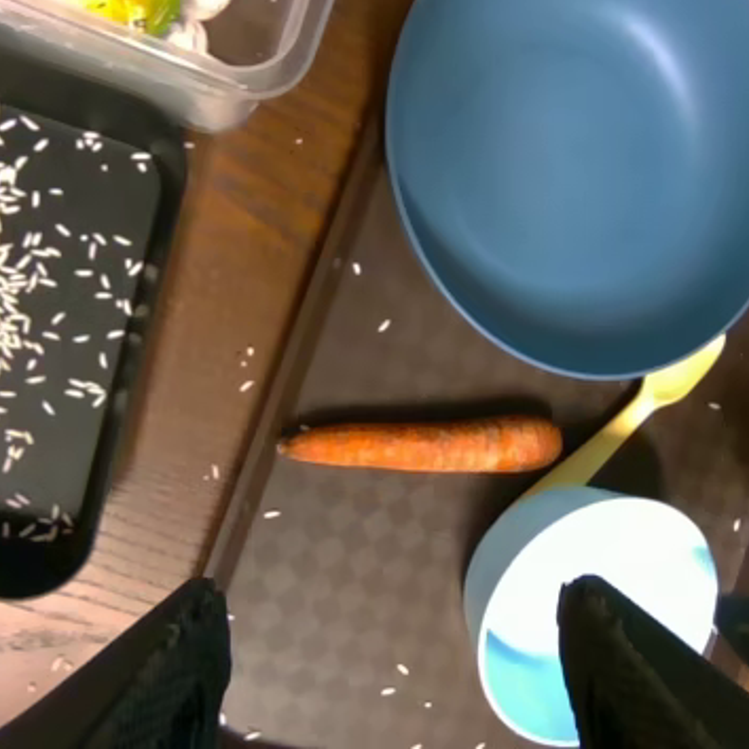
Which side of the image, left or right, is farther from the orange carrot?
left
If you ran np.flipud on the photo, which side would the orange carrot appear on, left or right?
right
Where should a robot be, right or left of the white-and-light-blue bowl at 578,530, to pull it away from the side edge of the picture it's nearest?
left
